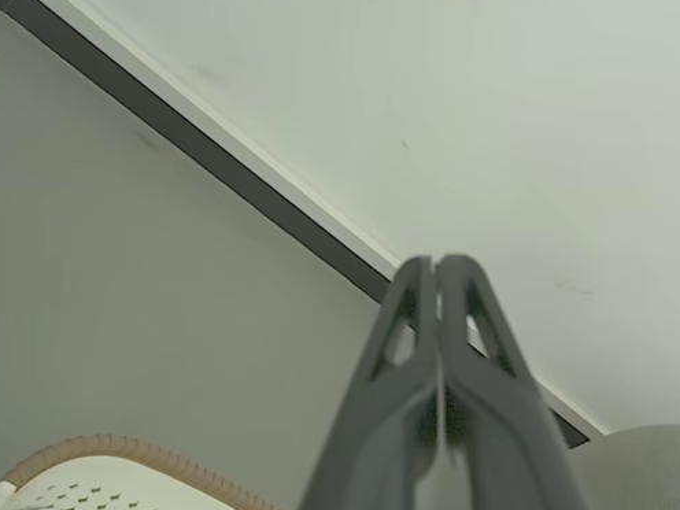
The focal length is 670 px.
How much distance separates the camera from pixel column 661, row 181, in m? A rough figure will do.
0.70m.
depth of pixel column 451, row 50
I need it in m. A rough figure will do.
0.65m.
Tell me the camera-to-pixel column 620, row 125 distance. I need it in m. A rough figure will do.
0.66m.
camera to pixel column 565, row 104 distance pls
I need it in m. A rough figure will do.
0.66m.
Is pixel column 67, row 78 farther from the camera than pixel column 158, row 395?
Yes.
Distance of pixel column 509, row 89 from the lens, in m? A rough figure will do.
0.66m.
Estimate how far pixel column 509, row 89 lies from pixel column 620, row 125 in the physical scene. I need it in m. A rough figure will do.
0.12m.
